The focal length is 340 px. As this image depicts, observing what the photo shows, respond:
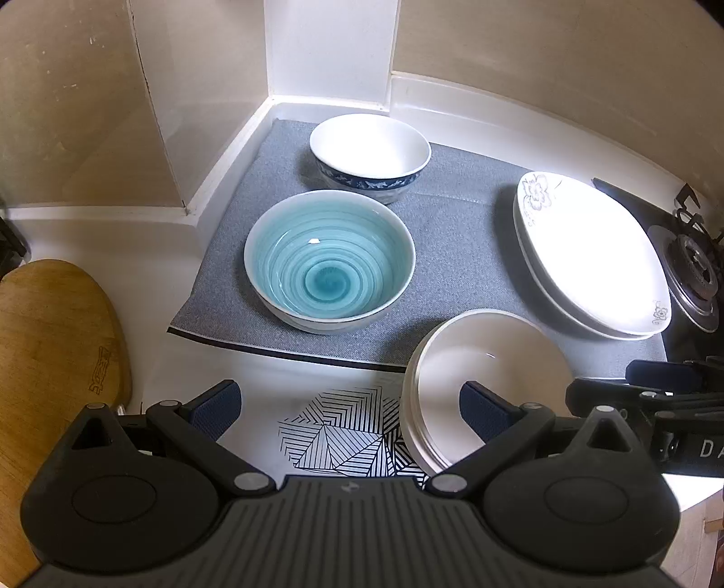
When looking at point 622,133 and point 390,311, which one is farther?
point 622,133

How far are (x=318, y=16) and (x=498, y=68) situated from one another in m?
0.293

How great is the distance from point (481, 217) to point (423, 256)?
0.293ft

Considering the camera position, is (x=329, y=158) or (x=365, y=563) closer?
(x=365, y=563)

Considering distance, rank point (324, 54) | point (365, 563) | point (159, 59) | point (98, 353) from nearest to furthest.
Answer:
point (365, 563) → point (159, 59) → point (98, 353) → point (324, 54)

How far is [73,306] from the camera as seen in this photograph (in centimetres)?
21.8

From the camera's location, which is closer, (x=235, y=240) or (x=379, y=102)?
(x=235, y=240)

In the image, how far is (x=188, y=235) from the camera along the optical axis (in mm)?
244

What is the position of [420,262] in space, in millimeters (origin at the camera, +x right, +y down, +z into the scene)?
(55, -33, 287)

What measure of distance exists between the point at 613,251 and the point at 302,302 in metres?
0.346

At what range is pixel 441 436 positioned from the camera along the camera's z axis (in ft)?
0.656

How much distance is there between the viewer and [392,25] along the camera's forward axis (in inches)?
10.45

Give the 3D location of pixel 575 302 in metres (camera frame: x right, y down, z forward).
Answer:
(0.170, 0.002, 0.222)

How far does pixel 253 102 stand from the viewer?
306 millimetres

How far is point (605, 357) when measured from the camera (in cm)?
24.6

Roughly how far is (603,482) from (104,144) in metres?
0.315

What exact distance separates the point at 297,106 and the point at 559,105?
42.3 cm

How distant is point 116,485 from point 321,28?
397 millimetres

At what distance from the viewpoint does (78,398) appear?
18.6 centimetres

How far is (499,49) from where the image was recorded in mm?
364

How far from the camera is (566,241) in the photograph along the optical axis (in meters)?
0.302

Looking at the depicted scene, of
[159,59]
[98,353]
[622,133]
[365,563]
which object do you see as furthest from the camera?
[622,133]

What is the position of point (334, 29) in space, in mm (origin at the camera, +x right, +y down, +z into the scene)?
(-24, -288, 273)
